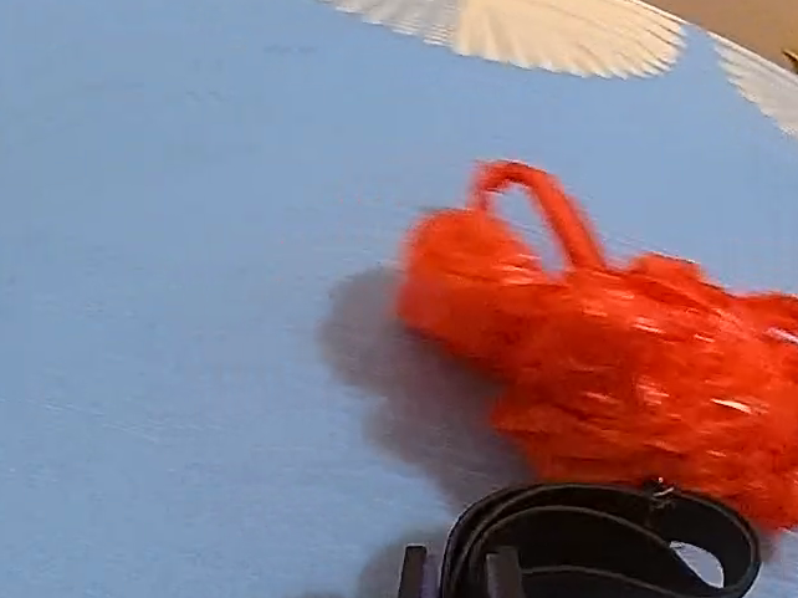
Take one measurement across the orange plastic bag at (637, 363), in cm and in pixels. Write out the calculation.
Physical size: about 4.9 cm
Edge pixels: (594, 480), (676, 259)
Size in pixels = sqrt((676 - 594)^2 + (480 - 259)^2) = 236 px
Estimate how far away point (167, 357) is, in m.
0.159
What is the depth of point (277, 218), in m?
0.202
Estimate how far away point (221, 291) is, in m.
0.177
